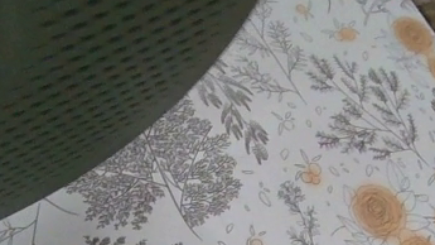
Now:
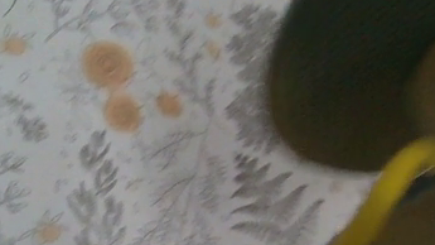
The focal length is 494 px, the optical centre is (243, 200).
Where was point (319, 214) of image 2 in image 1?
out of view
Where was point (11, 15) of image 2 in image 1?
out of view
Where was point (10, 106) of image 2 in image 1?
out of view
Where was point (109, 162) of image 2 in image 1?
out of view
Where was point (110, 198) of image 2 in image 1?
out of view
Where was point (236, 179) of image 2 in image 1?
out of view
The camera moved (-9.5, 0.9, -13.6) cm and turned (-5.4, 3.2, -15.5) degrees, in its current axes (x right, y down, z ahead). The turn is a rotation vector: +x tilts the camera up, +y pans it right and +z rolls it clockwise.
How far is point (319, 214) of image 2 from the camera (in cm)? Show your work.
Same point in image 1: out of view, so can't triangulate
Estimated depth: about 42.6 cm
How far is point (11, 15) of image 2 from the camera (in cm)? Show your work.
Same point in image 1: out of view, so can't triangulate
Estimated depth: about 35.9 cm
